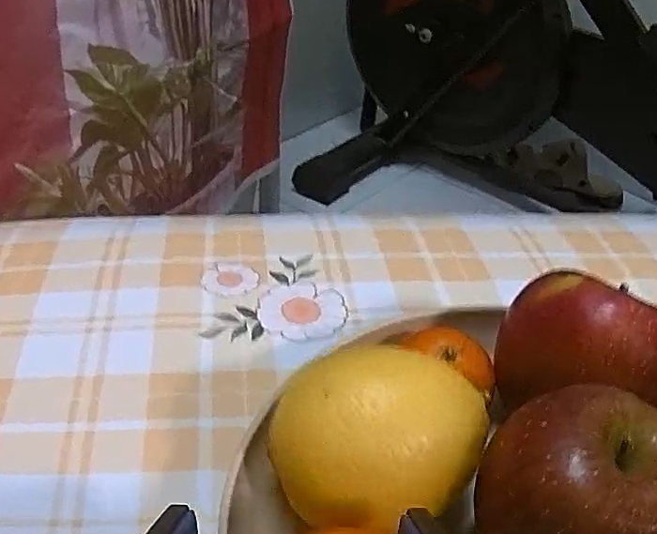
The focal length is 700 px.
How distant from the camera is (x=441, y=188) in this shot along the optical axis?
1.390 meters

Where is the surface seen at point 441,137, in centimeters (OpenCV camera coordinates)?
(22.5, -26.1, 138.0)

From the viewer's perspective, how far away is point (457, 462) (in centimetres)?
18.1

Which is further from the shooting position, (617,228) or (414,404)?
(617,228)

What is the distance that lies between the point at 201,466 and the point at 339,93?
141.3 centimetres

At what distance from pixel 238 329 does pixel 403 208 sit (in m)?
1.053

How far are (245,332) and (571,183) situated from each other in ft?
3.964

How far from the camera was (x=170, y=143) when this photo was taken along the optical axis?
2.573 feet

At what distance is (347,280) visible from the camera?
12.72 inches

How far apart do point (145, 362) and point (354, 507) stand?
0.411ft

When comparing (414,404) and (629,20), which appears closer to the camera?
(414,404)

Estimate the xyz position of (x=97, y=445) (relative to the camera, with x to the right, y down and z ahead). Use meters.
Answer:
(-0.082, 0.062, 0.234)

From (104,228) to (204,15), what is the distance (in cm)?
48.2

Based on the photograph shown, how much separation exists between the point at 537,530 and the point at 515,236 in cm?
22.8

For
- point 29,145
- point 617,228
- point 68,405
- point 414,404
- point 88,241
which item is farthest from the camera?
point 29,145

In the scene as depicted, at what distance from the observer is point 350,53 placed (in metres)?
1.521

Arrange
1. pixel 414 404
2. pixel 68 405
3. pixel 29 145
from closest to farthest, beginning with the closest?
pixel 414 404
pixel 68 405
pixel 29 145

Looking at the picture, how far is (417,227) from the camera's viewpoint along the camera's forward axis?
36.9 centimetres

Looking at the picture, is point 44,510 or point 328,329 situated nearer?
point 44,510

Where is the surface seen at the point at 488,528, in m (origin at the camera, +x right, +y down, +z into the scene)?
(0.043, 0.068, 0.172)

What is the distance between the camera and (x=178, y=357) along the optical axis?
10.77 inches

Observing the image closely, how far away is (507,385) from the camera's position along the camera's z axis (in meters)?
0.231

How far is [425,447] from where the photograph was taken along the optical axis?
0.588ft
